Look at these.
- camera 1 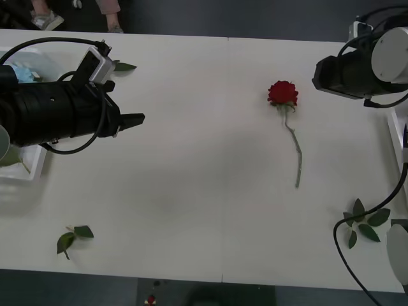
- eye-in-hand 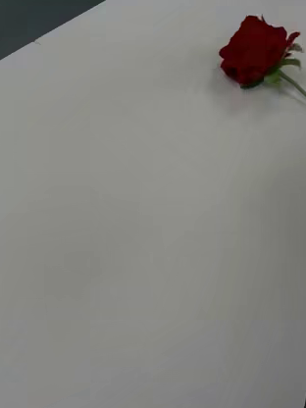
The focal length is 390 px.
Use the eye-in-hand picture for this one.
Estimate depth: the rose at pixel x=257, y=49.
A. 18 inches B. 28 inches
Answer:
A
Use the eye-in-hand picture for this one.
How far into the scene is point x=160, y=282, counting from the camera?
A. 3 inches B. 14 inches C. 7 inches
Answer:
B
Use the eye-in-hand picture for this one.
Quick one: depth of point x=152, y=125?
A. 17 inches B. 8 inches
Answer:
A
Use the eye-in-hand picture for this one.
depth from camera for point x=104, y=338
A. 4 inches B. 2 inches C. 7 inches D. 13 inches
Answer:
D
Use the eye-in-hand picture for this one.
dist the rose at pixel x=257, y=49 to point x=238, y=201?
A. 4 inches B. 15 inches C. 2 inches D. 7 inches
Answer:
D
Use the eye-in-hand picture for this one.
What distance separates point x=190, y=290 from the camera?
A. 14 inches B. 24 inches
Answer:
A
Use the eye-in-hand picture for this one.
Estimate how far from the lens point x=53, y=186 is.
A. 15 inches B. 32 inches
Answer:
A
